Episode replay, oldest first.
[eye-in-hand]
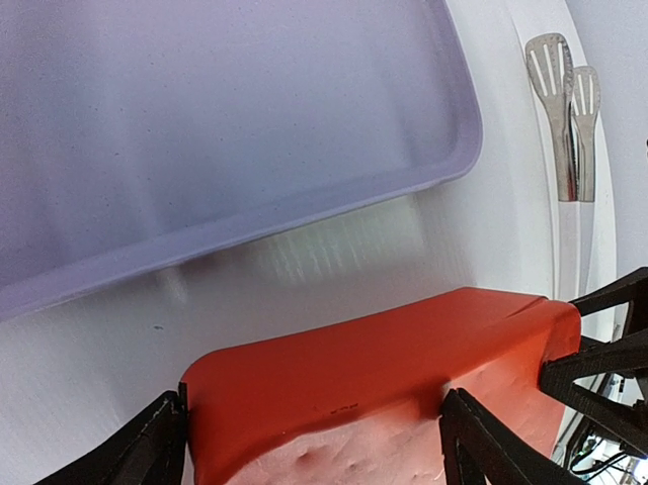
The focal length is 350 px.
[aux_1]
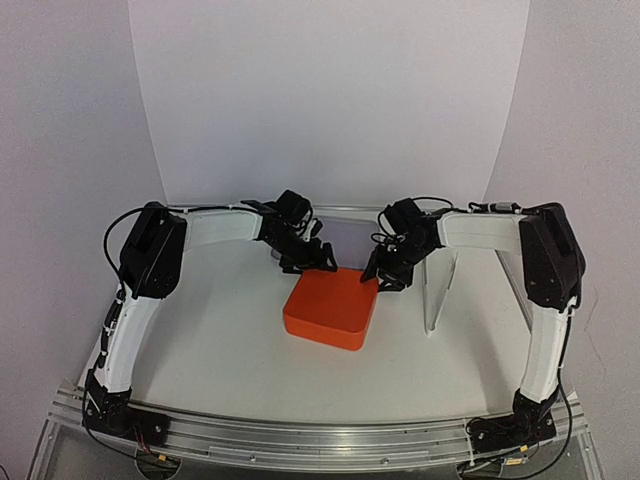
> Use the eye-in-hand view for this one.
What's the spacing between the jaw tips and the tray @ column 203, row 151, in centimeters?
9.5 cm
